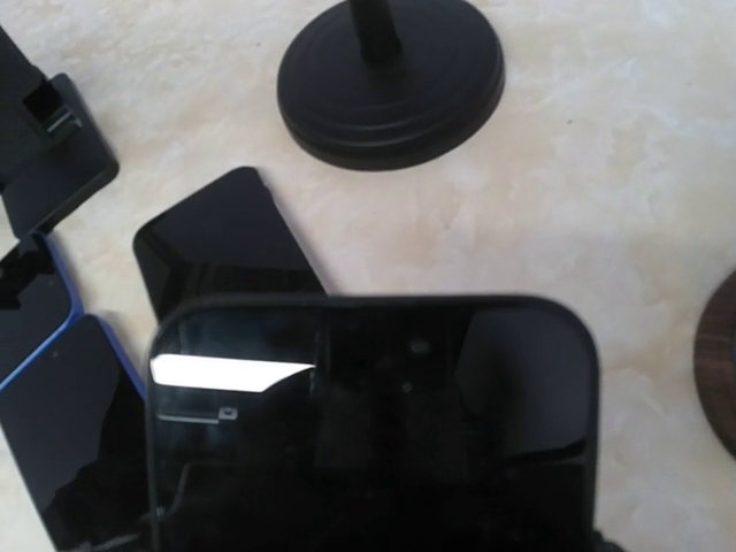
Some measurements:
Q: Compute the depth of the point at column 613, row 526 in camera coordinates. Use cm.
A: around 18 cm
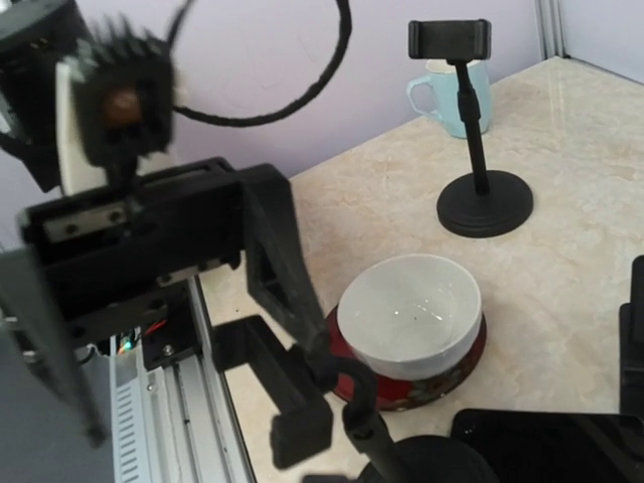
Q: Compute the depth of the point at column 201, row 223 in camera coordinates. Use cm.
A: around 23 cm
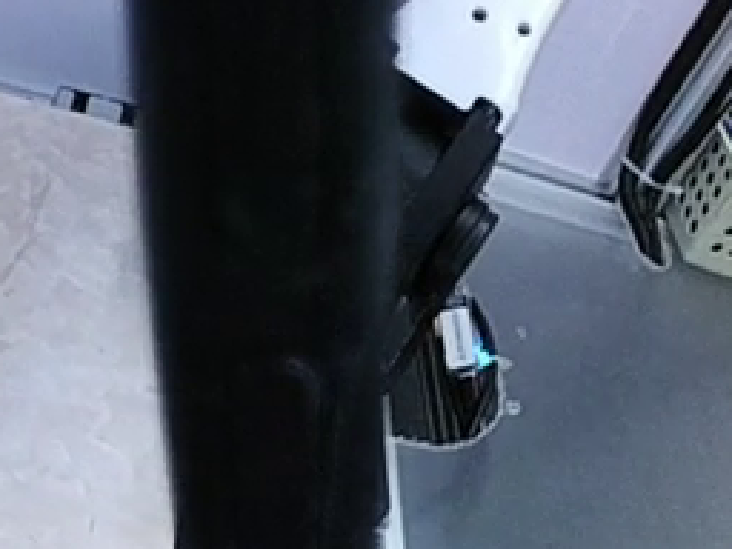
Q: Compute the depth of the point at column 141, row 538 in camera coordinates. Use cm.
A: around 37 cm
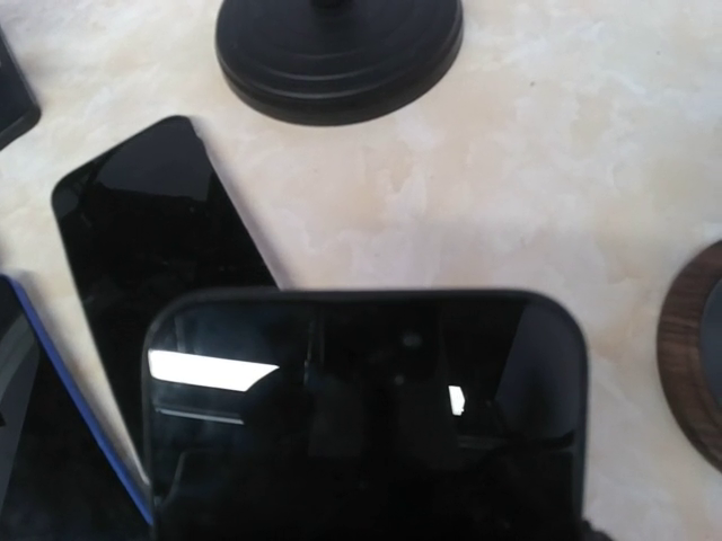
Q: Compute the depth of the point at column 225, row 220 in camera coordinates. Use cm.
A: around 21 cm
